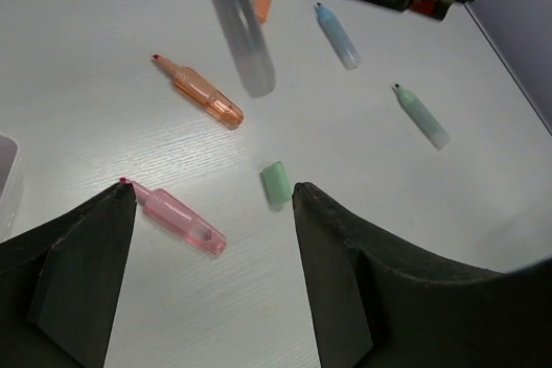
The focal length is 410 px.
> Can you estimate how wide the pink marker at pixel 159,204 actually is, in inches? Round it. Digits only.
1
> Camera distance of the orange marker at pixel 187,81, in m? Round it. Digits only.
0.44
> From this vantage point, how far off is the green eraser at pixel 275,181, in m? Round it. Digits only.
0.43
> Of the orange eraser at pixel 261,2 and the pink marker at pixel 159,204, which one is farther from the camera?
orange eraser
